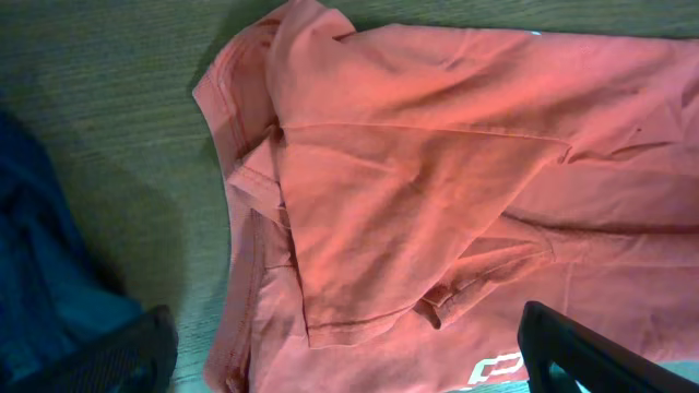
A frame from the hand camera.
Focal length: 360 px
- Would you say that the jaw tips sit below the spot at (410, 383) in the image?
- No.
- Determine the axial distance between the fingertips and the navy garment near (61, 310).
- Around 8.1 centimeters to go.
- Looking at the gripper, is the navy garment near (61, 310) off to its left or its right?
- Left!
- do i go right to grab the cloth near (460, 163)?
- Yes.
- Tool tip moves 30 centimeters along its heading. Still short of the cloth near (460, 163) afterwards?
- No.
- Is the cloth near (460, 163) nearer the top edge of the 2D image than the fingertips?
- Yes.
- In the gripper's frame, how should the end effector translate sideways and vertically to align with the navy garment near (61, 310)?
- The gripper should go 16.6 centimeters left and 7.5 centimeters down.
